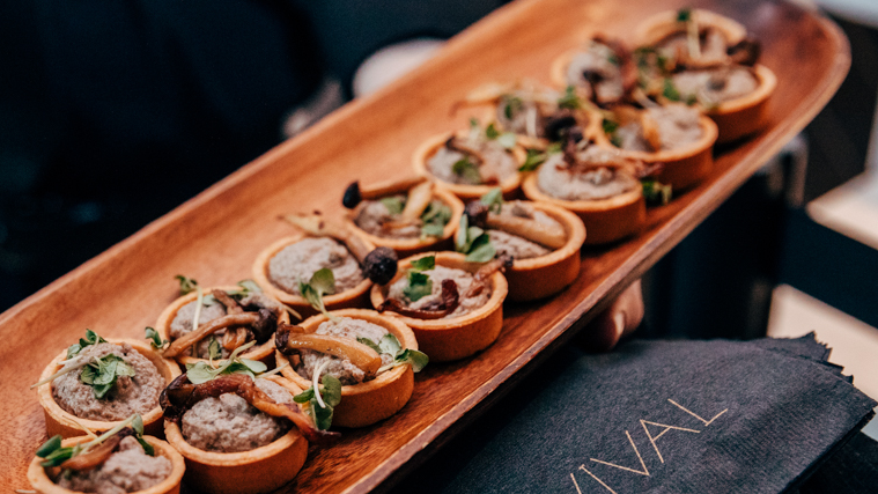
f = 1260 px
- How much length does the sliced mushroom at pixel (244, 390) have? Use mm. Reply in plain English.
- close to 59 mm
